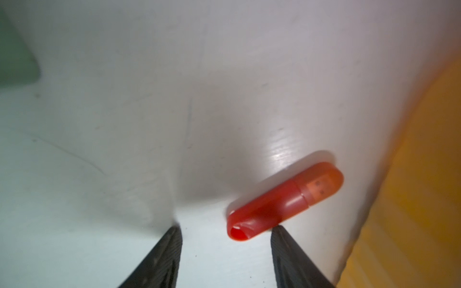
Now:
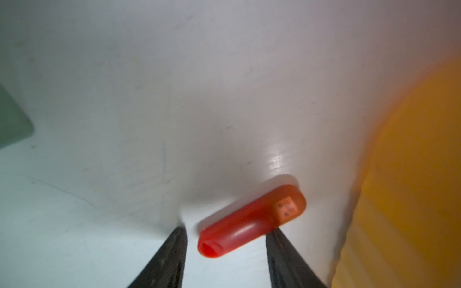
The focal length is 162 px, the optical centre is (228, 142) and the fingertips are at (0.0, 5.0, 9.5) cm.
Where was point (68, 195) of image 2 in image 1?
[75, 159]
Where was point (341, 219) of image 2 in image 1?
[363, 198]
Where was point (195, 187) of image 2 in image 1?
[218, 155]
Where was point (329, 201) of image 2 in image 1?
[355, 177]
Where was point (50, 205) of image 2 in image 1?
[53, 170]
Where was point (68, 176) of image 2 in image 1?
[75, 135]
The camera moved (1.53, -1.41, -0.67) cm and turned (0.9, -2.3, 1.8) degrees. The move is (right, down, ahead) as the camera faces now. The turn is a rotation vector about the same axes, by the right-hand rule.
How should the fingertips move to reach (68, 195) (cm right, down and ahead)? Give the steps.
Match in image 1: (75, 159)
Lens distortion: small, but non-square pixels can throw off triangulation
Depth ≈ 8.0 cm
Right of the camera = (x − centre x) × depth / focal length = (68 − 228) × 8.0 / 162 = -7.9 cm
Down from the camera = (y − centre y) × depth / focal length = (195 − 142) × 8.0 / 162 = 2.6 cm
From the fingertips = (right, down, depth) − fingertips = (-7.9, 2.6, 8.0) − (0.0, 5.0, 9.5) = (-7.9, -2.4, -1.5) cm
Between the fingers? no
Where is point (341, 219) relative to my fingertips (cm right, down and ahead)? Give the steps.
Match in image 1: (363, 198)
Lens distortion: small
Corrected for the turn = (363, 198) rotated by (-0.9, 2.3, -1.8) degrees = (377, 198)
Parallax in x = 377 − 341 = 36 px
Pixels from centre = 377 − 228 = 149 px
Depth = (focal length × move right − pixels from centre × move ahead) / parallax = (162 × 1.53 − 149 × (-0.67)) / 36 = (247.86 − (-99.83)) / 36 = 347.69 / 36 = 9.7 cm
Right of the camera ≈ 6.8 cm
Down from the camera ≈ 4.3 cm
From the fingertips = (right, down, depth) − fingertips = (6.8, 4.3, 9.7) − (0.0, 5.0, 9.5) = (6.8, -0.7, 0.2) cm
Between the fingers? no
